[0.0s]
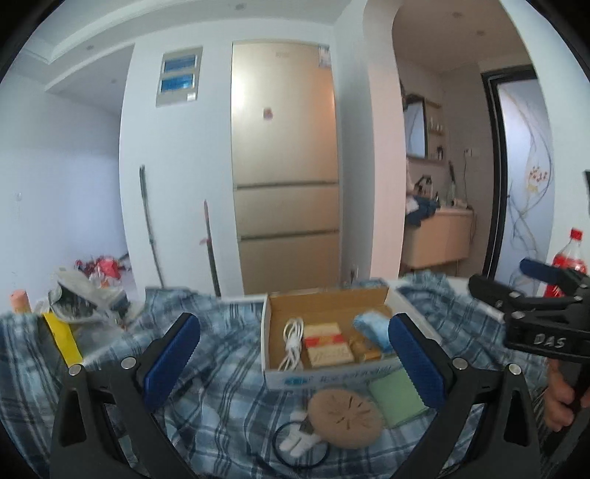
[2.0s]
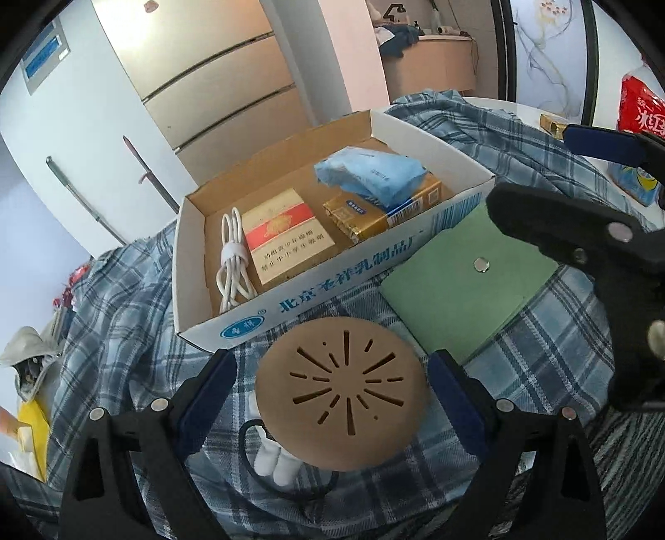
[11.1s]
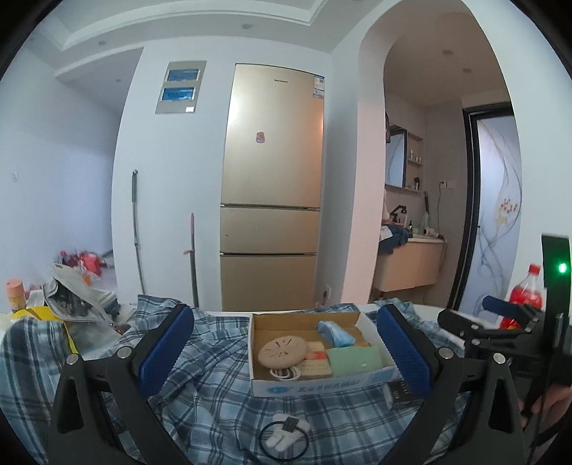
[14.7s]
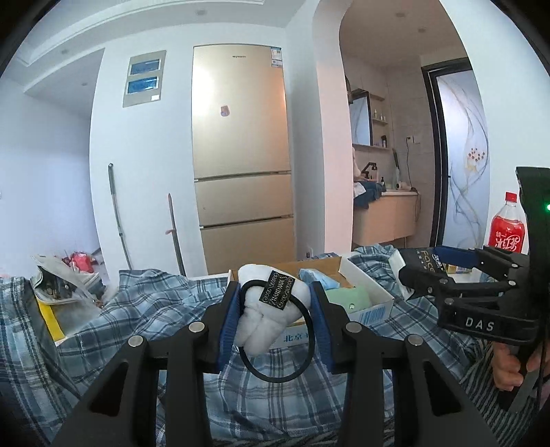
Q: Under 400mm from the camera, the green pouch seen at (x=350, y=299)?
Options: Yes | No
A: Yes
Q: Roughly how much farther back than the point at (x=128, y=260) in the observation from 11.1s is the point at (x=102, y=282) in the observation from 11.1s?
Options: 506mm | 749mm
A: 506mm
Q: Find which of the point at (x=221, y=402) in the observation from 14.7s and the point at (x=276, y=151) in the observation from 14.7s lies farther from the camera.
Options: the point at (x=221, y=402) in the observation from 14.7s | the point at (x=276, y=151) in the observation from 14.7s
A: the point at (x=276, y=151) in the observation from 14.7s
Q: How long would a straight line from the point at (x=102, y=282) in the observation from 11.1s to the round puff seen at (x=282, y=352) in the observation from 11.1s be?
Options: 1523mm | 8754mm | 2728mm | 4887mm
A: 2728mm
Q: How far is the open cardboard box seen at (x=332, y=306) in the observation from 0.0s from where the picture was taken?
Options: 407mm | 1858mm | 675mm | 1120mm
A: 407mm
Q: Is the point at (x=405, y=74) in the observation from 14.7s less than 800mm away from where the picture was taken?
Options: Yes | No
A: No
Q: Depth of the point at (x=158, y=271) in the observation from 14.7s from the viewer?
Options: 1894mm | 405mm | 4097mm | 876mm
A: 405mm
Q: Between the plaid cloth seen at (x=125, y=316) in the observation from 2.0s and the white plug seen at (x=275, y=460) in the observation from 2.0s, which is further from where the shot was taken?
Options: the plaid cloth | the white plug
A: the plaid cloth
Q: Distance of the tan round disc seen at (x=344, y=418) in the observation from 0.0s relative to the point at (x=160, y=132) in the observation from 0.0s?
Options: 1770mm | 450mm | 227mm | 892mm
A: 1770mm
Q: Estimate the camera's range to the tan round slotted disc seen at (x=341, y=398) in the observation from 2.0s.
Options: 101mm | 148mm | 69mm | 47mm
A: 101mm
